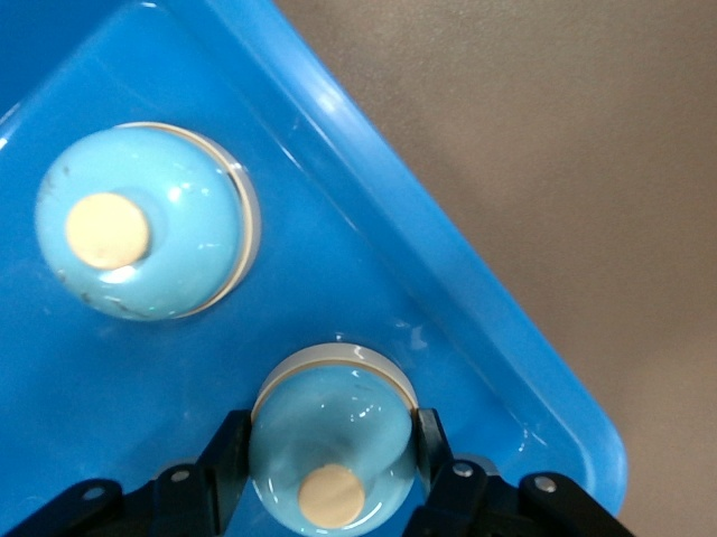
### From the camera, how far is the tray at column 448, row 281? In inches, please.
5.1 inches

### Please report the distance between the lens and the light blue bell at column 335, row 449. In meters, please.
0.128 meters

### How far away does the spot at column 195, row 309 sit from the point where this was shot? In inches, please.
5.3 inches

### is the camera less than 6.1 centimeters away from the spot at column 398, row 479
no

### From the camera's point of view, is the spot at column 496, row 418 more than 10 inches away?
no

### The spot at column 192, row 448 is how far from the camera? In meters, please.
0.171 meters

